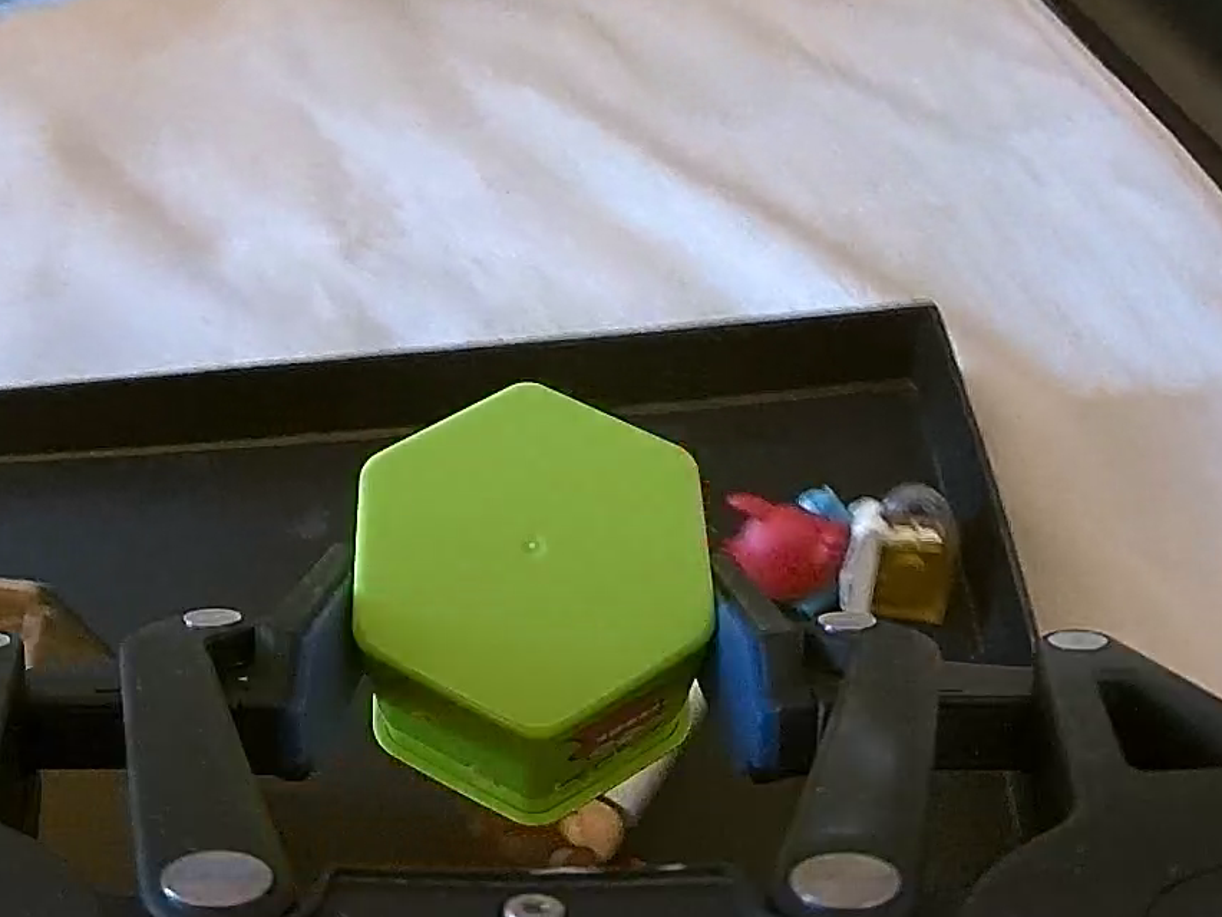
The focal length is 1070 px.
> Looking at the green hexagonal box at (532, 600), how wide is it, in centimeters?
approximately 4.0 centimeters
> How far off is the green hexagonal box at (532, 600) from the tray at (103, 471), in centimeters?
approximately 26.2 centimeters
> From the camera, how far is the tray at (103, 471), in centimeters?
approximately 33.3 centimeters
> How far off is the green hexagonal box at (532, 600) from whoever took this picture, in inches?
approximately 4.5 inches
